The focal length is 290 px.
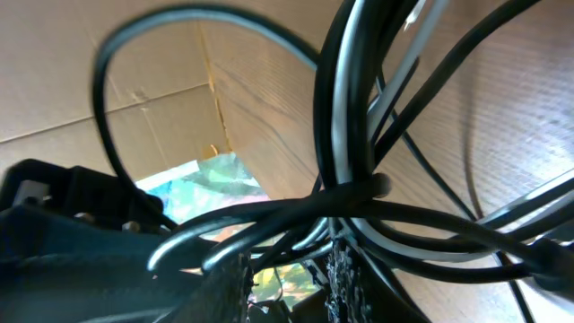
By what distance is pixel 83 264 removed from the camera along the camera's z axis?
9.1 centimetres

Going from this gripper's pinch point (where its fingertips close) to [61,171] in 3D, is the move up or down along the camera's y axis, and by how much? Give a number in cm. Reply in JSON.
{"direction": "up", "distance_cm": 2.9}

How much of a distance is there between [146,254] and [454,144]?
0.180m

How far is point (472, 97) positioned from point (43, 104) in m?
0.745

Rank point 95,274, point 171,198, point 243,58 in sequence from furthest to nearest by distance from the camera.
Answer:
point 171,198 > point 243,58 > point 95,274

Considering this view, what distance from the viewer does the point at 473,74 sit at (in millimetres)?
156

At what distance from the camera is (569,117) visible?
126 mm

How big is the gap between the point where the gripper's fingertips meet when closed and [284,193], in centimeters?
44.5

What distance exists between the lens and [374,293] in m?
0.065

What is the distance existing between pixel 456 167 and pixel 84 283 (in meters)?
0.202

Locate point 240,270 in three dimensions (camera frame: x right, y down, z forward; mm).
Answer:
(-13, 32, 84)

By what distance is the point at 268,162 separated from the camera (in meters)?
0.565

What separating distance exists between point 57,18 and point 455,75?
2.217 ft

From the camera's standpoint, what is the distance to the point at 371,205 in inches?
3.08

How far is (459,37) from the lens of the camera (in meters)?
0.155

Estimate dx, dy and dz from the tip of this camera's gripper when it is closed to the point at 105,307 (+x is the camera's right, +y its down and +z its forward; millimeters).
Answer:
(-54, 9, -8)

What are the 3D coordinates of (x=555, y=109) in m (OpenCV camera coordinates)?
(0.122, -0.022, 0.129)

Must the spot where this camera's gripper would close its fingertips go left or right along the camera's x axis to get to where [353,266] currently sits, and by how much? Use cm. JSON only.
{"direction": "right", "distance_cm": 1.8}

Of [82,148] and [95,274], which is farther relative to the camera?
[82,148]

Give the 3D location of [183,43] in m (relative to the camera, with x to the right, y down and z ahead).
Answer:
(-0.231, -0.266, 0.662)

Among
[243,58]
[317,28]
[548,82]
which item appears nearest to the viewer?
[548,82]

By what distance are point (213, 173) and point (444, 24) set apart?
810mm

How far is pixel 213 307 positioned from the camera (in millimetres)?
64

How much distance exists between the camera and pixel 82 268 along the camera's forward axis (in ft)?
0.298

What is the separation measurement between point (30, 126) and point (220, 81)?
404 mm

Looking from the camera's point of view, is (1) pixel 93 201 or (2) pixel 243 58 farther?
(2) pixel 243 58

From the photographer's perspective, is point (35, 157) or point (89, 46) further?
point (35, 157)
